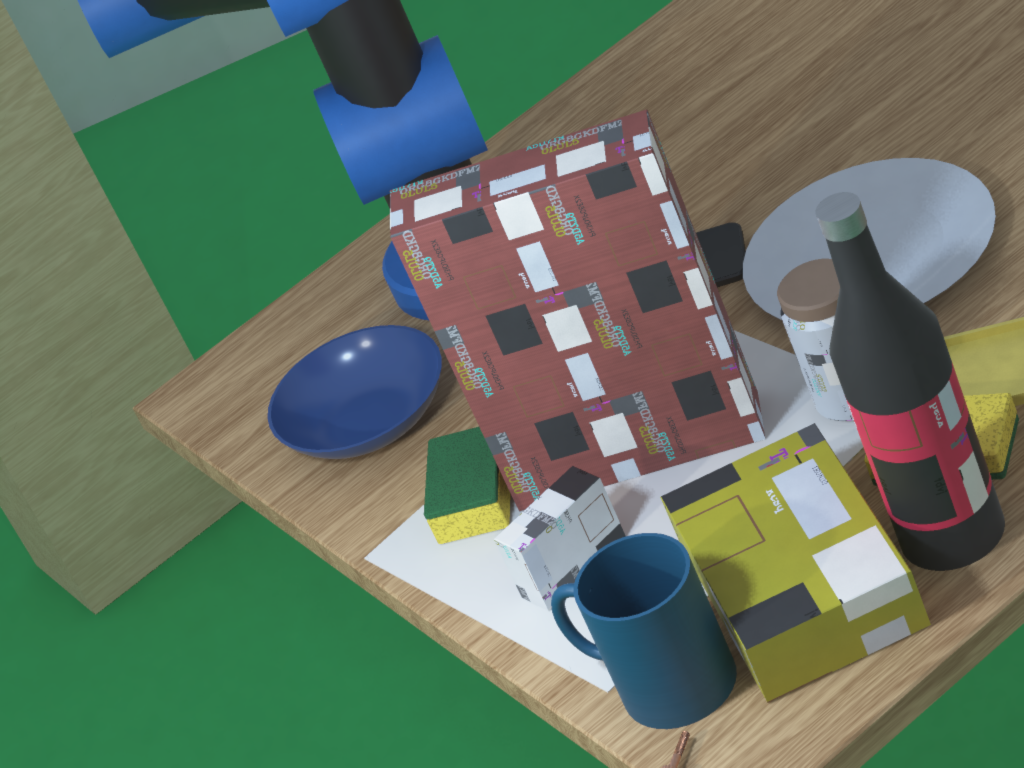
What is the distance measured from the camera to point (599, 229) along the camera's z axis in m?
2.183

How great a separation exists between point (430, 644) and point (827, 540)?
1.579 meters

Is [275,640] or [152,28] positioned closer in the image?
[152,28]

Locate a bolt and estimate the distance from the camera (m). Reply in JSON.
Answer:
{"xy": [678, 750], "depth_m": 2.084}

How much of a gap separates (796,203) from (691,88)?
0.805 feet

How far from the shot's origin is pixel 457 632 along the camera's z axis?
226.8 cm

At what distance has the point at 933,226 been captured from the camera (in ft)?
7.977

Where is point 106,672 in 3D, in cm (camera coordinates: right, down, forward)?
(-50.7, 36.1, 382.4)

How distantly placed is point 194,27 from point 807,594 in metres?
2.899

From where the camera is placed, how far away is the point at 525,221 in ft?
7.141

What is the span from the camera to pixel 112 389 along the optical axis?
12.491 feet

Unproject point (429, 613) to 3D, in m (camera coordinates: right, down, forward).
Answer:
(-0.062, 0.172, 2.295)

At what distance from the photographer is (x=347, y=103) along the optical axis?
246.9 centimetres

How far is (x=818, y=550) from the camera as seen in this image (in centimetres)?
211.7

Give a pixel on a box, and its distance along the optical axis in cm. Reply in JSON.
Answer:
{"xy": [795, 562], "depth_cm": 211.6}

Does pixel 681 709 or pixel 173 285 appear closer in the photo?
pixel 681 709

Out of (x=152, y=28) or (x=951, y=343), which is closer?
(x=951, y=343)

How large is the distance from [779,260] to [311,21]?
16.52 inches

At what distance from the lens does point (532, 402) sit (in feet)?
7.477
